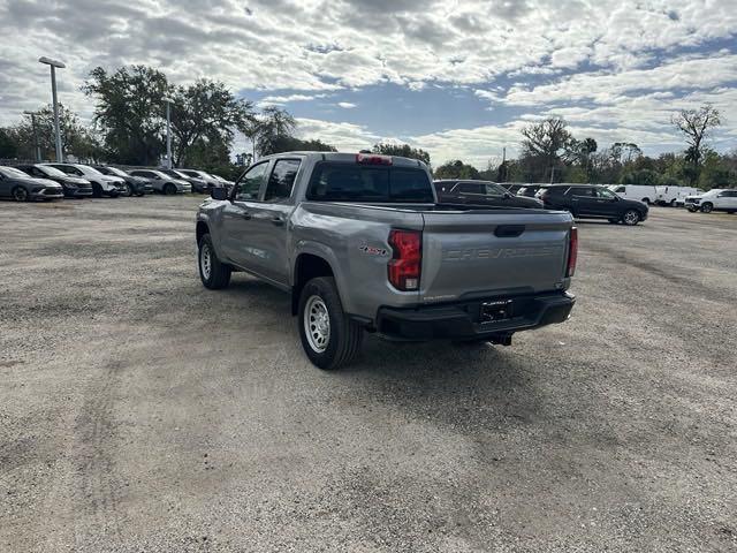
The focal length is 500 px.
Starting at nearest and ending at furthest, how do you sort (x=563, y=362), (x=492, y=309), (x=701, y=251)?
(x=492, y=309) → (x=563, y=362) → (x=701, y=251)

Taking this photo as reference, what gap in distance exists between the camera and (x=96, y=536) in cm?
240

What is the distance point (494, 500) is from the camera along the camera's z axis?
9.04 feet

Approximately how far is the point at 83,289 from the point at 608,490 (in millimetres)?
7009

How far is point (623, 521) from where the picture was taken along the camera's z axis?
103 inches

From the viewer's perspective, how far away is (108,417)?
3.51 meters

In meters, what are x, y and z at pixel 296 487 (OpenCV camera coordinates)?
(-0.40, 1.18, 2.82)

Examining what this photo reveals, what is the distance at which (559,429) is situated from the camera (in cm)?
358

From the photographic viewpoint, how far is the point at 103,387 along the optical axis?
3.99 m

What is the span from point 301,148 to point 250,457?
6781cm

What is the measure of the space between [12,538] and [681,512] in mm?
3368

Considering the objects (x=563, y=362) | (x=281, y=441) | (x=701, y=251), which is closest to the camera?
(x=281, y=441)

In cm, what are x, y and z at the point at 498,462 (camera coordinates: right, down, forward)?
(80, 115, 312)

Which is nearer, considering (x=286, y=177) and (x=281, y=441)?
(x=281, y=441)

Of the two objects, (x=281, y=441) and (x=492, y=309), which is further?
(x=492, y=309)

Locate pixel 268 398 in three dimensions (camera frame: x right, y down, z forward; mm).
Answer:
(-771, 940, 3895)

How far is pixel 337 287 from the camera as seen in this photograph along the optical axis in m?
4.04

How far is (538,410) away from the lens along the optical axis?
12.6 ft

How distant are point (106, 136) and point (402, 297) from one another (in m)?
58.7

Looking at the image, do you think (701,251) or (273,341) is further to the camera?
(701,251)

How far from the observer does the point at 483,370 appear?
4594 mm

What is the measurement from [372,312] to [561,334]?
305cm

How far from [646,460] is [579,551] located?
3.69ft
